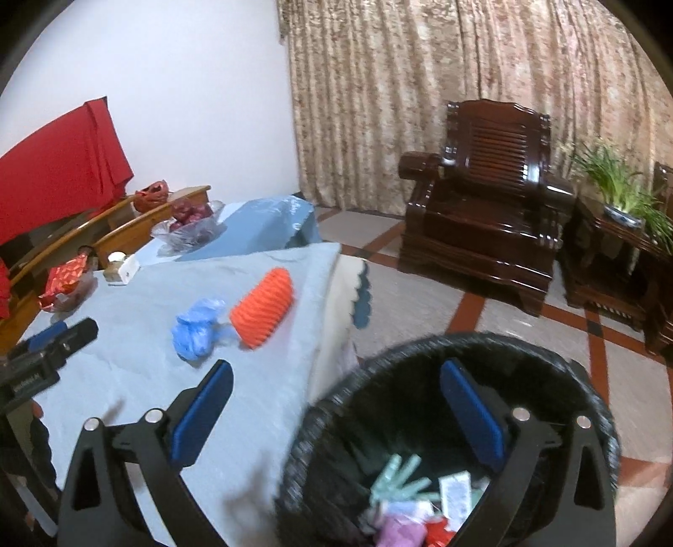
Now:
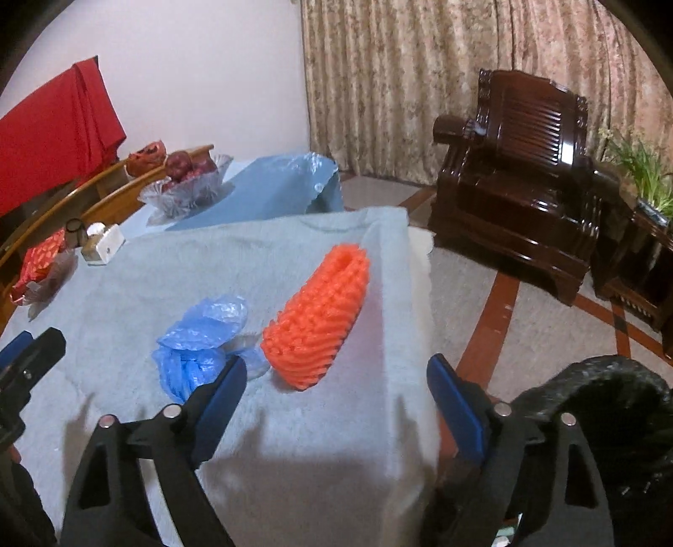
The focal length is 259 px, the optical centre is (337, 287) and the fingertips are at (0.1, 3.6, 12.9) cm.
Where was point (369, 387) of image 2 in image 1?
[284, 343]
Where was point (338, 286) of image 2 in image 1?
[268, 288]
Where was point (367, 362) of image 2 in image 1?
[286, 330]
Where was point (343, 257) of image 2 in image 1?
[274, 274]
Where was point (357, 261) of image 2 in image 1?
[281, 275]
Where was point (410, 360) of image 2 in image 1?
[311, 330]
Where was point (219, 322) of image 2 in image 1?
[210, 308]
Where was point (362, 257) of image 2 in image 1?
[284, 274]
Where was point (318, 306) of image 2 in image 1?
[257, 298]
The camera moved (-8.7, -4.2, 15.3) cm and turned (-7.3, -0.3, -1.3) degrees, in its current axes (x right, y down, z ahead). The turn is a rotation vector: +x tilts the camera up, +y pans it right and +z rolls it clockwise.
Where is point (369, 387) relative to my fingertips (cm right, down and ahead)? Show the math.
In image 1: (284, 343)
Lens distortion: small
Without the rotation = (284, 343) rotated by (7.3, 0.3, 1.3) degrees = (286, 308)
Shift in x = 286 - 369 = -83 px
Pixels from centre = 286 - 337 = -51 px
Depth = (focal length × move right - pixels from centre × move ahead) / shift = (259 × (-8.7) - (-51) × 15.3) / (-83) = (-2253.3 - (-780.3)) / (-83) = -1473 / (-83) = 17.7 cm
Right of the camera ≈ 2.4 cm
Down from the camera ≈ 7.3 cm
From the fingertips = (right, down, depth) - fingertips = (2.4, 7.3, 17.7) - (0.1, 3.6, 12.9) = (2.3, 3.7, 4.8) cm
Is that point where the fingertips would close? no
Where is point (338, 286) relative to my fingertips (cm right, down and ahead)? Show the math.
In image 1: (268, 288)
Lens distortion: small
Without the rotation = (268, 288) rotated by (7.3, 0.3, 1.3) degrees = (269, 253)
Shift in x = 269 - 338 = -69 px
Pixels from centre = 269 - 337 = -68 px
Depth = (focal length × move right - pixels from centre × move ahead) / shift = (259 × (-8.7) - (-68) × 15.3) / (-69) = (-2253.3 - (-1040.4)) / (-69) = -1212.9 / (-69) = 17.6 cm
Right of the camera = (x - centre x) × depth / focal length = (338 - 337) × 17.6 / 259 = 0.1 cm
Down from the camera = (y - centre y) × depth / focal length = (286 - 287) × 17.6 / 259 = -0.1 cm
From the fingertips = (right, down, depth) - fingertips = (0.1, -0.1, 17.6) - (0.1, 3.6, 12.9) = (0.0, -3.7, 4.7) cm
Is that point where the fingertips would close? no
